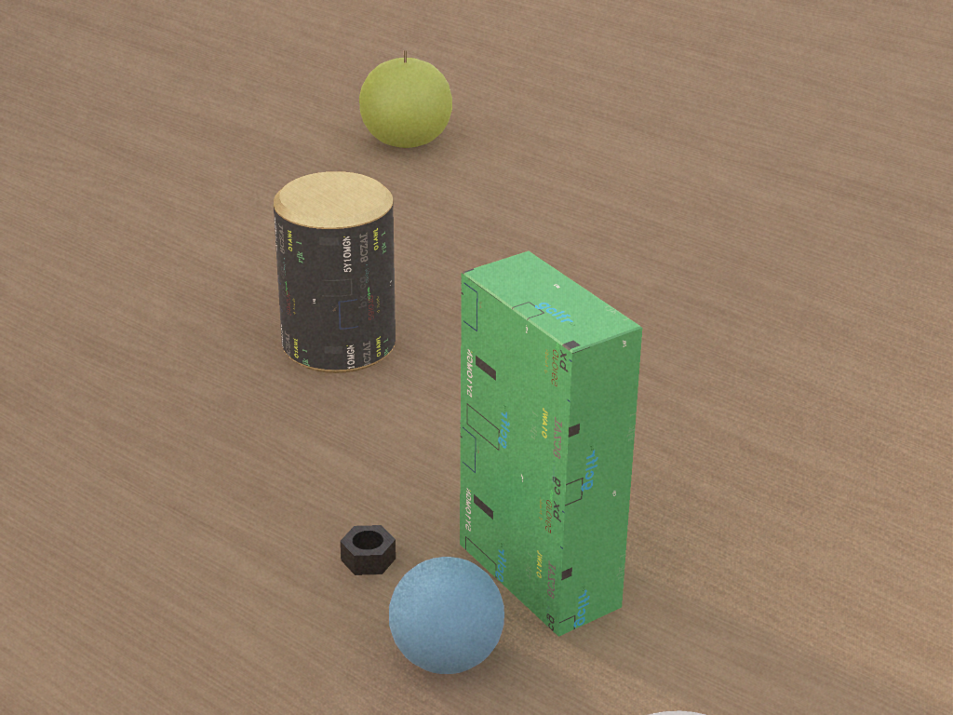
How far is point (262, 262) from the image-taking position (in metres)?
1.17

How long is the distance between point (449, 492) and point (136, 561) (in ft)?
0.59

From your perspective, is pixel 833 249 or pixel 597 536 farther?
pixel 833 249

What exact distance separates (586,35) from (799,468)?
27.91 inches

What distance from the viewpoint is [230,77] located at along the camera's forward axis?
1.46 metres

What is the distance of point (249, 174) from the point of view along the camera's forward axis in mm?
1290

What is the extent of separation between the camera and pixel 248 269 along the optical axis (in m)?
1.16

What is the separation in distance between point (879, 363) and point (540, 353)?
14.74 inches

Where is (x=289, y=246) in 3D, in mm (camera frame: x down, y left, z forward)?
(-68, 114, 1002)

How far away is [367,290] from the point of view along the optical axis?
1.01 m

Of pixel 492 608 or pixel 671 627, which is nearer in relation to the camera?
pixel 492 608

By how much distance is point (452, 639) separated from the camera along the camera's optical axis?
2.543 ft

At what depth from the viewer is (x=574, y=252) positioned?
1185 mm

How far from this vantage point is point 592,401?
30.12 inches

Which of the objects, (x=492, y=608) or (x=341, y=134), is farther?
(x=341, y=134)

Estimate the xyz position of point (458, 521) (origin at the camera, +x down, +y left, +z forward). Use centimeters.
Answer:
(9.2, 1.0, 91.3)

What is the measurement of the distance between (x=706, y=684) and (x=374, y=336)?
340mm
